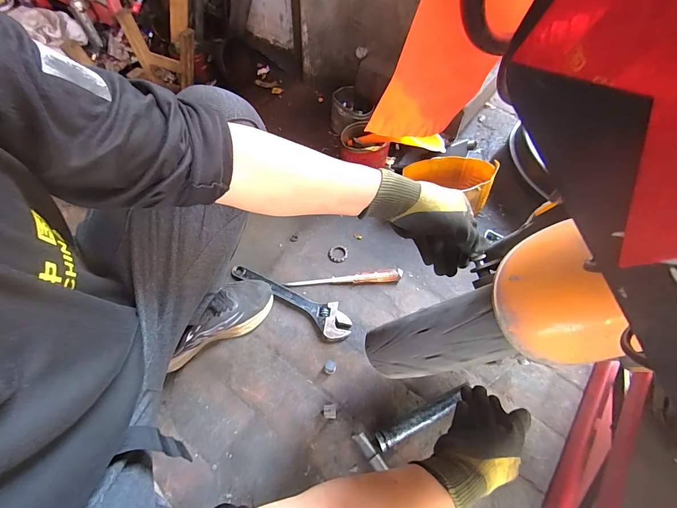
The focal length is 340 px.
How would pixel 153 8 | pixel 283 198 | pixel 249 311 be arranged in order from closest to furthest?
1. pixel 283 198
2. pixel 249 311
3. pixel 153 8

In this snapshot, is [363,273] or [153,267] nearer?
[153,267]

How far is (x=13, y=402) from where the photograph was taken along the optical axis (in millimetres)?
204

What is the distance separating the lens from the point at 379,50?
909 millimetres

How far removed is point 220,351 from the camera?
0.649 meters

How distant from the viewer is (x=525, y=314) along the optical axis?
0.237m

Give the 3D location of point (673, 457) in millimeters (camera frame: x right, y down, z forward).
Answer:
(433, 263, 435)

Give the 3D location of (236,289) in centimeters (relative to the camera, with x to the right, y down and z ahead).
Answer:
(-20.1, 7.1, 66.5)

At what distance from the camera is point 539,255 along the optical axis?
0.250m

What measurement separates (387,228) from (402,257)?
0.087 metres

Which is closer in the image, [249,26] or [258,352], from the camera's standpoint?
[258,352]

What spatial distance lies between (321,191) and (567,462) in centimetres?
60.4

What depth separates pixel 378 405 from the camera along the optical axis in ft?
1.985

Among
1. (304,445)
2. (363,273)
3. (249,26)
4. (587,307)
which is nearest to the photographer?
(587,307)

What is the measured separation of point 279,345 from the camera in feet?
2.158

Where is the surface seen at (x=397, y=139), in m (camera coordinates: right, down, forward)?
(0.146, -0.284, 0.831)

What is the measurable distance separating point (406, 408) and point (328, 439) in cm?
14.8

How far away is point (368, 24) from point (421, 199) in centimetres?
72.3

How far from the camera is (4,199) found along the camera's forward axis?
7.83 inches

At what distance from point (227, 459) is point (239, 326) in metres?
0.221

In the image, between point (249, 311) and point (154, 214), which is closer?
point (154, 214)

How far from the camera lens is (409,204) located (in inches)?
15.49

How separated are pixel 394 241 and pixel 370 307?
185 millimetres
